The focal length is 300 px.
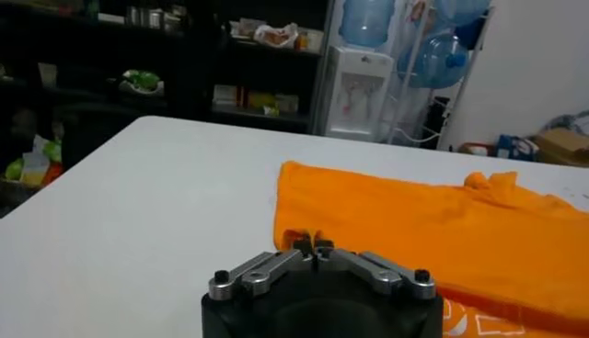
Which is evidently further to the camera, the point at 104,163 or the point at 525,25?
the point at 525,25

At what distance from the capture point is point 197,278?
0.275 metres

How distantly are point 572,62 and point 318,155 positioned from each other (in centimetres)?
244.3

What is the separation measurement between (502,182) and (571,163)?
1.927 meters

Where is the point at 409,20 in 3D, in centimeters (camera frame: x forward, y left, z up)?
(158.6, -59.6, 79.9)

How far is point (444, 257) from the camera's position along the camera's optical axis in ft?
1.132

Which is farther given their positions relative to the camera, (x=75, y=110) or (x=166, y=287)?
(x=75, y=110)

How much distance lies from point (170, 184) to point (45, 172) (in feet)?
4.570

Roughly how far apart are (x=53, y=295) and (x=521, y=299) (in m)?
0.426

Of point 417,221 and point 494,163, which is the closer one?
point 417,221

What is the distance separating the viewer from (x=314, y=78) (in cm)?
185.7

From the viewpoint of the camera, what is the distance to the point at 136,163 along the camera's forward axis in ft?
1.436

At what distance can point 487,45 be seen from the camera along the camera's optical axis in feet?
6.341

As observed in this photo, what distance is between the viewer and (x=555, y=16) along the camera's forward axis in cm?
188.1

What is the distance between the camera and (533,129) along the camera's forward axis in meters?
2.229

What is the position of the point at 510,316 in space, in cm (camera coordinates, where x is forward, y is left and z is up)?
(27.2, -19.4, -13.2)

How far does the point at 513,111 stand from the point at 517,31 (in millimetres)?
545

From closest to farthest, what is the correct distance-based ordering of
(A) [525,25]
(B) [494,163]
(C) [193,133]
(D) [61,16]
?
(C) [193,133] → (B) [494,163] → (D) [61,16] → (A) [525,25]

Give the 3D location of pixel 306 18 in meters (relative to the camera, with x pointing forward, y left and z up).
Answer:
(1.778, -0.057, 0.904)

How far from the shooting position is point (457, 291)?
0.928ft

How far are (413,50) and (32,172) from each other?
6.392 feet

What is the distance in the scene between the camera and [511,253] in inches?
14.65

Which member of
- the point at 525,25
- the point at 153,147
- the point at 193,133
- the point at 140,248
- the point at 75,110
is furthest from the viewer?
the point at 525,25
